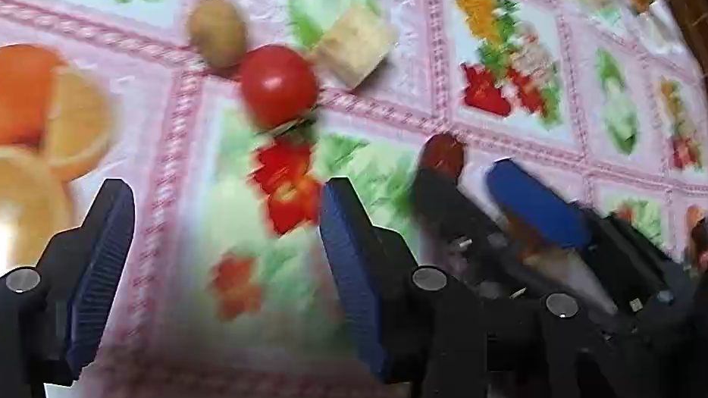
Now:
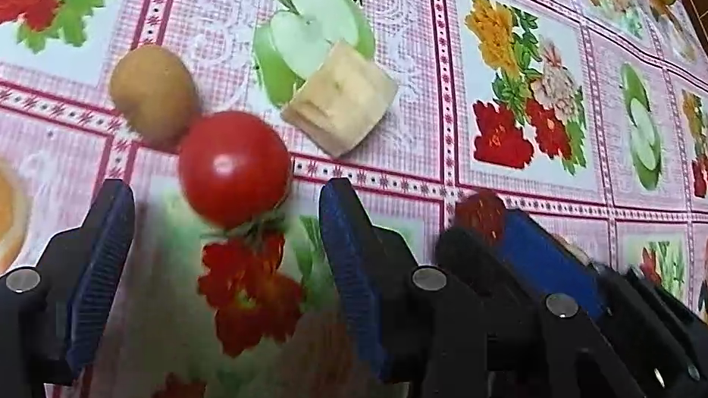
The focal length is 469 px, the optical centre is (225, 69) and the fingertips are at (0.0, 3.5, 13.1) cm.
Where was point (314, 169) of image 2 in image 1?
[336, 99]
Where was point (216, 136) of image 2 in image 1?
[266, 62]
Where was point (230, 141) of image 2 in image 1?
[276, 65]
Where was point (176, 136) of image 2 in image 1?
[234, 66]
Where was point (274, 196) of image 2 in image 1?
[309, 107]
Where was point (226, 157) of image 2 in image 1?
[273, 75]
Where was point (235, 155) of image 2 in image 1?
[280, 75]
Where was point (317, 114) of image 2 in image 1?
[339, 50]
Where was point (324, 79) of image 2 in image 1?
[344, 26]
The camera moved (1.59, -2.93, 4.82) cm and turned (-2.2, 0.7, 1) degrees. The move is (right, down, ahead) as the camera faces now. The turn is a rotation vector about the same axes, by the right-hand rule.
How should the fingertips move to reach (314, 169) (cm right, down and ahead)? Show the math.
Match in image 1: (336, 99)
Lens distortion: small
Without the rotation = (336, 99) rotated by (2.2, -0.7, -1) degrees = (330, 79)
Disparity in y = 79 - 169 = -90 px
Pixels from centre = 79 - 69 = 10 px
Depth = (focal length * move down - pixels from centre * move ahead) / disparity = (469 * (-2.93) - 10 * 4.82) / (-90) = (-1374.17 - 48.2) / (-90) = -1422.37 / (-90) = 15.8 cm
Right of the camera: about 3.1 cm
Down from the camera: about 3.5 cm
Offset = (right, down, depth) - fingertips = (3.1, 3.5, 15.8) - (0.0, 3.5, 13.1) = (3.1, 0.0, 2.7) cm
Between the fingers? no
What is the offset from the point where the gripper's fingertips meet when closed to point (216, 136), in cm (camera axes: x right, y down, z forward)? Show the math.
Match in image 1: (266, 62)
Lens distortion: small
Without the rotation = (266, 62) rotated by (2.2, -0.7, -1) degrees = (260, 43)
Disparity in y = 43 - 136 = -93 px
Pixels from centre = 43 - 69 = -26 px
Depth = (focal length * move down - pixels from centre * move ahead) / disparity = (469 * (-2.93) - (-26) * 4.82) / (-93) = (-1374.17 - (-125.32)) / (-93) = -1248.85 / (-93) = 13.4 cm
Right of the camera = (x - centre x) * depth / focal length = (216 - 225) * 13.4 / 469 = -0.3 cm
Down from the camera = (y - centre y) * depth / focal length = (136 - 69) * 13.4 / 469 = 1.9 cm
Offset = (right, down, depth) - fingertips = (-0.3, 1.9, 13.4) - (0.0, 3.5, 13.1) = (-0.3, -1.6, 0.3) cm
Between the fingers? maybe
